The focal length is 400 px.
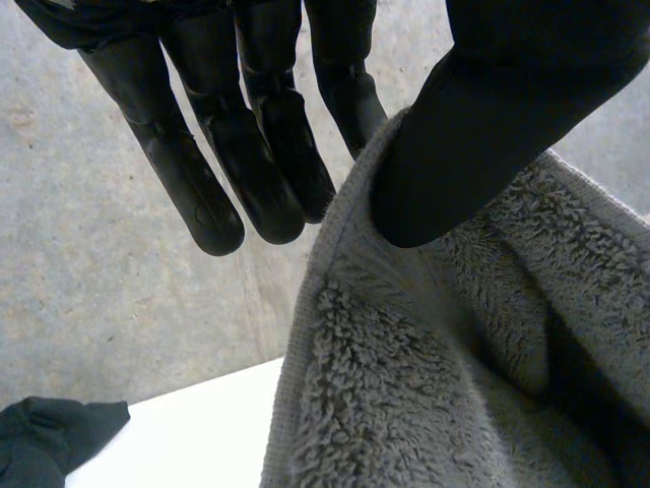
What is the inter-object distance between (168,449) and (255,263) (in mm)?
287

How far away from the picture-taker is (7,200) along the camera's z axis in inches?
19.96

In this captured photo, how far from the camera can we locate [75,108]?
1.744 ft

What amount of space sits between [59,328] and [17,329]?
46 millimetres

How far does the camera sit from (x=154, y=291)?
1.889 ft

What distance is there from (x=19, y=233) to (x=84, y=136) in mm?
151

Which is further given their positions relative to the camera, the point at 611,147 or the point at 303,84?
the point at 611,147

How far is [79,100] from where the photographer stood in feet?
1.750

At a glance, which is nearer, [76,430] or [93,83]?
[76,430]

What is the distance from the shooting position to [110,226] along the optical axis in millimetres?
552

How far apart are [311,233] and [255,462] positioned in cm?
37.2

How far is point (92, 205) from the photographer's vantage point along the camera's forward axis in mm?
543

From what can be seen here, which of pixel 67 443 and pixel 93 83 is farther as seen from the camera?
pixel 93 83

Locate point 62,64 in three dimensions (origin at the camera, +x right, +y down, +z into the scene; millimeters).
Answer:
(-350, -243, 525)

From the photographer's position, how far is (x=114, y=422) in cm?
48.5

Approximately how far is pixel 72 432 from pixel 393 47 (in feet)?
2.448

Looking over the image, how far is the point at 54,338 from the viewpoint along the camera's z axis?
20.88 inches

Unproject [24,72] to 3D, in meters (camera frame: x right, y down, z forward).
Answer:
(-0.388, -0.225, 0.510)

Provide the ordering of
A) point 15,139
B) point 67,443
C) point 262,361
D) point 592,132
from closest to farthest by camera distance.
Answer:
point 67,443 → point 15,139 → point 262,361 → point 592,132

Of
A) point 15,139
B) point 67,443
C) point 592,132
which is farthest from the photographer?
point 592,132

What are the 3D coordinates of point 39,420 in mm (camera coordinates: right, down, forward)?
(-320, 193, 441)

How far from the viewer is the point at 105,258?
0.550 meters

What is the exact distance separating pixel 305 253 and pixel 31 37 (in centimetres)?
47.0
